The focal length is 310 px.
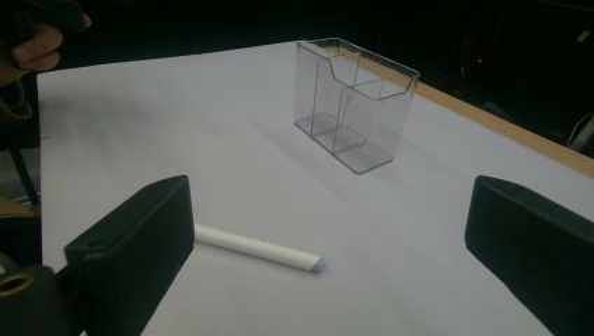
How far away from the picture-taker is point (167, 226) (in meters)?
0.07

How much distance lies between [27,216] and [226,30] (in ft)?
2.06

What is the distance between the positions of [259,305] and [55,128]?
32.5 cm

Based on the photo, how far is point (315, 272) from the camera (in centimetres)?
22.4

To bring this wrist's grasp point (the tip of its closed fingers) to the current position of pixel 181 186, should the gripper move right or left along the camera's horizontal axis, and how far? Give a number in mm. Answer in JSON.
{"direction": "left", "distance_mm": 39}

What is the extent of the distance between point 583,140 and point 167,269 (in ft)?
5.98

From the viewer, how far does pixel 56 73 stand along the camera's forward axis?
46.4 centimetres

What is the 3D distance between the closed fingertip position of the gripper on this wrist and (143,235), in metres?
0.06

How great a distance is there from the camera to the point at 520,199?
74mm

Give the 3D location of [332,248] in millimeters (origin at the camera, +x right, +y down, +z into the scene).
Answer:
(29, 65, 243)

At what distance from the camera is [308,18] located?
40.75 inches

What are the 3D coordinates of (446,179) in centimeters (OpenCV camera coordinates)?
(16.1, 1.3, 32.6)

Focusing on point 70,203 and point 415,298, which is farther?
point 70,203

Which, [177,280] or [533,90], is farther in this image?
[533,90]

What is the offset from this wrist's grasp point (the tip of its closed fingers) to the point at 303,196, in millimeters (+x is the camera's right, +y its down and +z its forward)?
(-3, 21, 176)

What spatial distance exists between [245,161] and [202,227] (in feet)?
0.35

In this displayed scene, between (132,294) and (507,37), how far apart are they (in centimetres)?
216.3

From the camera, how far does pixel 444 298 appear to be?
0.704 feet

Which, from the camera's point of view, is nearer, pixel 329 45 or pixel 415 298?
pixel 415 298

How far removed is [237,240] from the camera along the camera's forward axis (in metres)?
0.23

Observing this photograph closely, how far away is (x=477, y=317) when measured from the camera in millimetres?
206

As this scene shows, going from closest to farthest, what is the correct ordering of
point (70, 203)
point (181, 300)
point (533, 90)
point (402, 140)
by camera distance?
1. point (181, 300)
2. point (70, 203)
3. point (402, 140)
4. point (533, 90)

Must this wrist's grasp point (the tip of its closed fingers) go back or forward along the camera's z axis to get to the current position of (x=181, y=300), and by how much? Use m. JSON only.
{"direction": "forward", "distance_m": 0.087}

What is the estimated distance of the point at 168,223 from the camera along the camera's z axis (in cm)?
7.4

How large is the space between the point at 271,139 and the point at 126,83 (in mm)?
260

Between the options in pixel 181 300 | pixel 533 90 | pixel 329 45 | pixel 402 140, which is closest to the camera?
pixel 181 300

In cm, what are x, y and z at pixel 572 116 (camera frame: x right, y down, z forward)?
(130.4, -24.1, 143.1)
